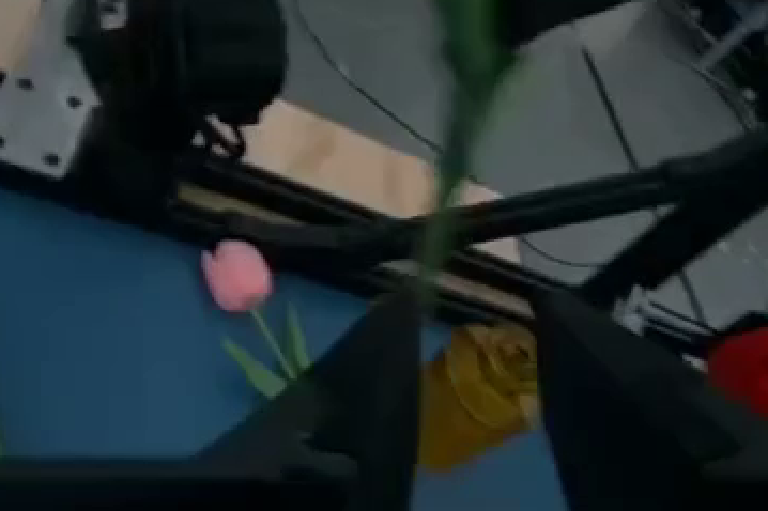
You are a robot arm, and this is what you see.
- L/R offset to the stem @ (262, 326) from the tips?
[a] 113 millimetres left
[b] 113 millimetres right
- [a] 113 millimetres left
- The yellow vase: still ahead of the fingertips after they advance 540 millimetres in the direction they face?
[a] Yes
[b] No
- [b] No
- Does aligning the hand with the pink tulip involve moving right?
[a] Yes
[b] No
- [b] No
- Could you estimate how far the pink tulip is from the camera?
[a] 790 millimetres
[b] 429 millimetres
[c] 1456 millimetres
- [b] 429 millimetres
- To center the gripper's aim on the yellow vase, which vertical direction in the camera picture?
[a] up
[b] down
- [b] down
- If the end effector travels 190 millimetres straight along where it's pointed, does it stop short of the stem @ (262, 326)?
[a] Yes
[b] No
- [a] Yes
